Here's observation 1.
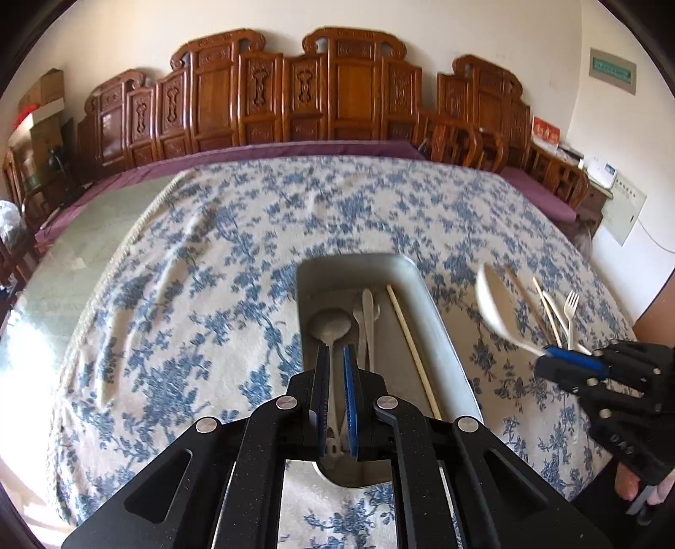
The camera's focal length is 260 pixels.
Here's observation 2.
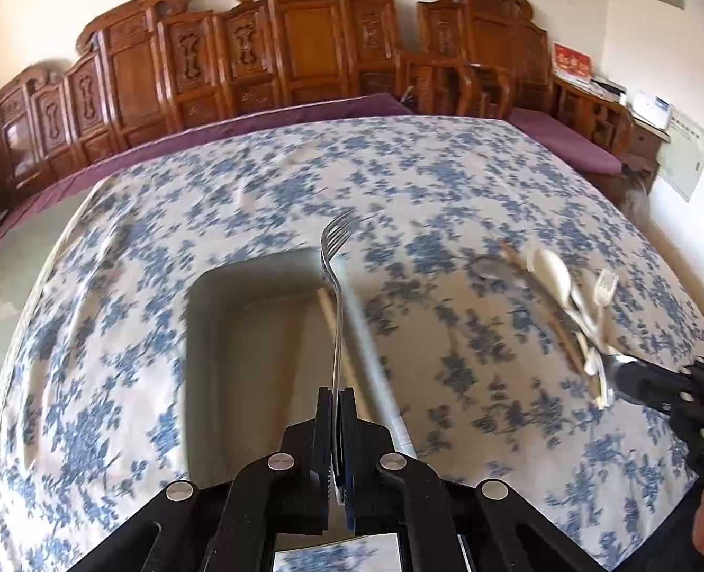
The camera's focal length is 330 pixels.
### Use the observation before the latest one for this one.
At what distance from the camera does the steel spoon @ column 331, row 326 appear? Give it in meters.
~0.263 m

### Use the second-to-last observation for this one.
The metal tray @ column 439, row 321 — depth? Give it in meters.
~0.210 m

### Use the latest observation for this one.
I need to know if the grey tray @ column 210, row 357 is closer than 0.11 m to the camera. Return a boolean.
false

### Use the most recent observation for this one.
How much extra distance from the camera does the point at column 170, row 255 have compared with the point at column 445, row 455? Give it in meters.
~0.149 m

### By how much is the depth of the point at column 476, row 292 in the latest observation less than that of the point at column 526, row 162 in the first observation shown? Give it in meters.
0.880 m

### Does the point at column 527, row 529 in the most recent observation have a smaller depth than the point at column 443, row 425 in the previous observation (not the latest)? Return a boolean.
true

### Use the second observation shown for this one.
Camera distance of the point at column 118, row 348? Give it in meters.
~0.253 m

